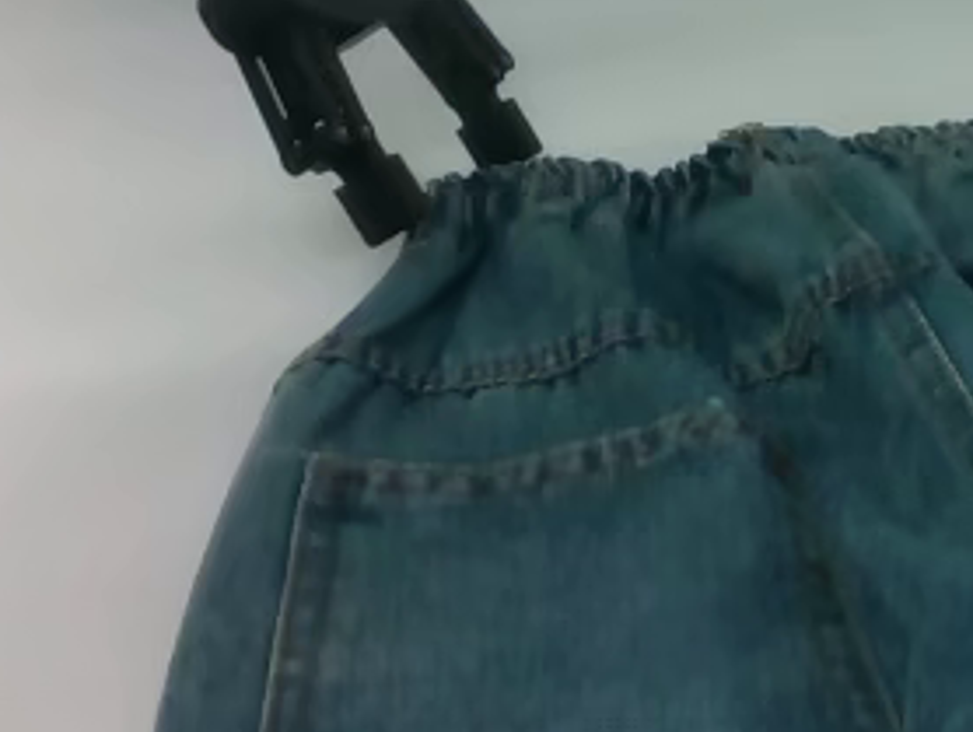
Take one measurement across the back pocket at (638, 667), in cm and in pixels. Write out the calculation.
True size ~ 10.7 cm
Edge pixels: (264, 718), (854, 639)
Apparent size = sqrt((854 - 264)**2 + (718 - 639)**2) = 595 px
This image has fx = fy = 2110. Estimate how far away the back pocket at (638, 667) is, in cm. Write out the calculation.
Depth = focal length * true size / apparent size = 2110 * 10.7 / 595 = 37.9 cm
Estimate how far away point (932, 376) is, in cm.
45.3
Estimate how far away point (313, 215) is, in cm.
58.6
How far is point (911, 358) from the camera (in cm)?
46.1
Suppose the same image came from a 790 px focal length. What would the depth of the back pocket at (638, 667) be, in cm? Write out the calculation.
Depth = focal length * true size / apparent size = 790 * 10.7 / 595 = 14.2 cm
